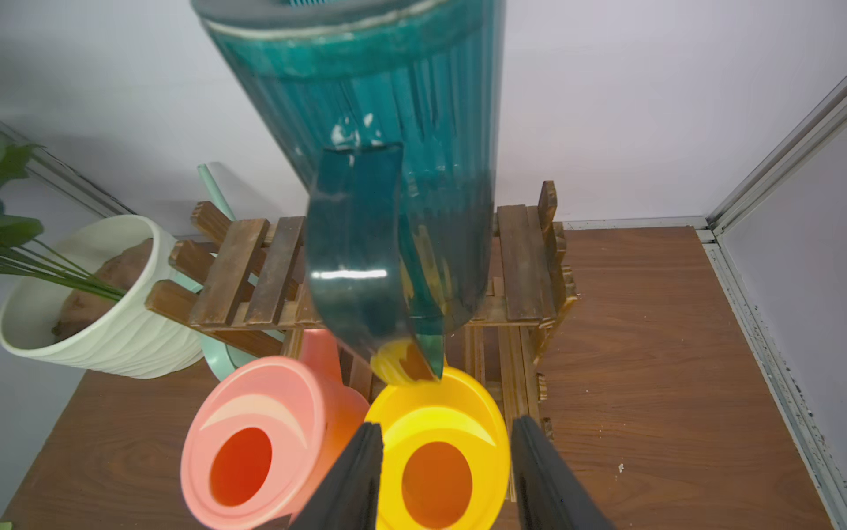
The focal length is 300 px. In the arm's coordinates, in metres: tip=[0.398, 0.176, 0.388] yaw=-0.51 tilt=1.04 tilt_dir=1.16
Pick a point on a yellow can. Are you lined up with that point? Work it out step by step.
Yellow can: pixel (445, 438)
Going straight down, the gripper lands at: (466, 452)
Gap right in the image ~ -0.013 m
Gap up in the image ~ 0.007 m
Image right, in the arm's axes = (cos(yaw), sin(yaw)) = (cos(-0.51), sin(-0.51)) = (0.873, -0.488)
Image up, in the arm's axes = (-sin(yaw), cos(yaw)) = (0.488, 0.873)
Move = gap right * image right + gap up * image up = -0.013 * (0.873, -0.488) + 0.007 * (0.488, 0.873) = (-0.008, 0.012) m
New position = tip + move = (0.398, 0.176) + (-0.008, 0.012) = (0.390, 0.188) m
Length of the move = sqrt((-0.008)**2 + 0.012**2) = 0.014 m
Lined up (within 0.02 m)? 0.014 < 0.02, so yes
